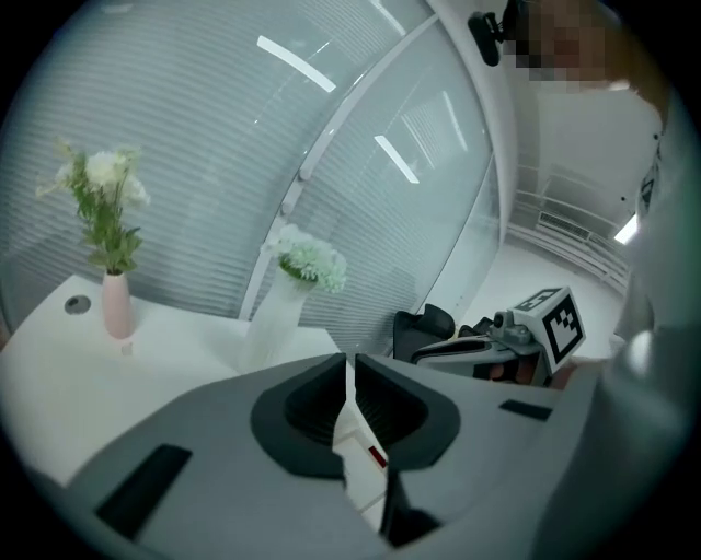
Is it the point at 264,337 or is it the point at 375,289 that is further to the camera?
the point at 375,289

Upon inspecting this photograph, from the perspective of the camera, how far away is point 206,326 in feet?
0.996

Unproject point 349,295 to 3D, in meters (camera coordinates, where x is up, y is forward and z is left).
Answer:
(-0.070, 0.670, 0.004)

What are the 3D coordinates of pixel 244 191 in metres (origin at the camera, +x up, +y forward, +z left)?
(0.205, 0.323, 0.249)

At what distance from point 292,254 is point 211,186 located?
0.980 ft

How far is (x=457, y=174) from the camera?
2.501 feet

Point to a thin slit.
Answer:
(349, 377)

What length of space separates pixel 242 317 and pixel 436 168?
981 millimetres

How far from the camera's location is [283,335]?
0.856ft

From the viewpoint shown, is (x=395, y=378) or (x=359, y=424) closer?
(x=395, y=378)

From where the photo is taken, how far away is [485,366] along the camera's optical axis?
0.129m

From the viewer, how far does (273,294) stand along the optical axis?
9.91 inches

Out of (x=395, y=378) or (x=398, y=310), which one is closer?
(x=395, y=378)

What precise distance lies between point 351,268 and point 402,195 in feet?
1.183

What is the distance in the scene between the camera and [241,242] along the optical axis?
0.368m

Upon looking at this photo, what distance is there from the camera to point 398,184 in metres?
0.568

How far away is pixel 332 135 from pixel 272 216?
278 mm

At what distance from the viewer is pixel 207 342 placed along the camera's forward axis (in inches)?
10.68
